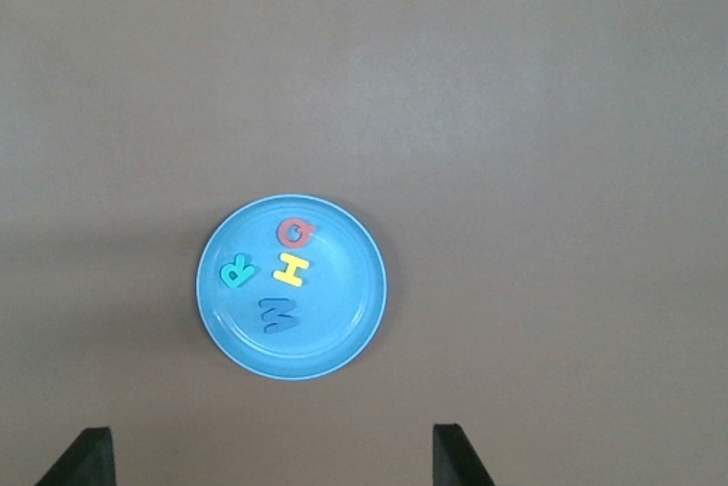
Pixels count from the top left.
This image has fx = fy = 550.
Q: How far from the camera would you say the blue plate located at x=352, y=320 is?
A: 0.583 m
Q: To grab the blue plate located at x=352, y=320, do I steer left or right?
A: Right
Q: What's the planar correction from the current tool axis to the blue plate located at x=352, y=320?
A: Right by 0.060 m, down by 0.080 m
